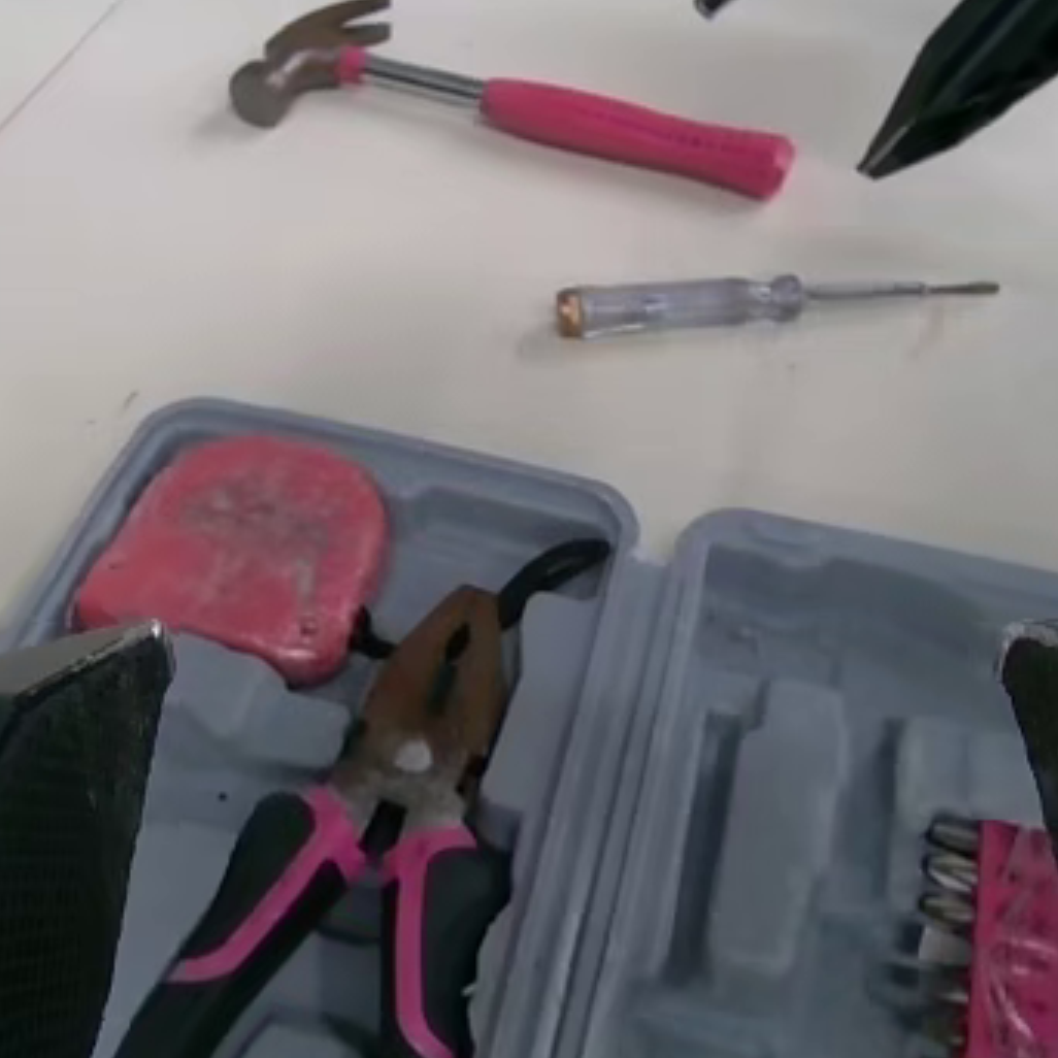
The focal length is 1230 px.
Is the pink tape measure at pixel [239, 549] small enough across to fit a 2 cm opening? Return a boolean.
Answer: False
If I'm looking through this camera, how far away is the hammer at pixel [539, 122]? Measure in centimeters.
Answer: Looks like 39.5 cm.
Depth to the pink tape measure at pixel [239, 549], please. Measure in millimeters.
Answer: About 266 mm from the camera.
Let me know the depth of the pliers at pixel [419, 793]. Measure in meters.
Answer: 0.232 m from the camera.
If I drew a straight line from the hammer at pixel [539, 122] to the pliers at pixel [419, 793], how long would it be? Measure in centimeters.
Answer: Around 25.0 cm.
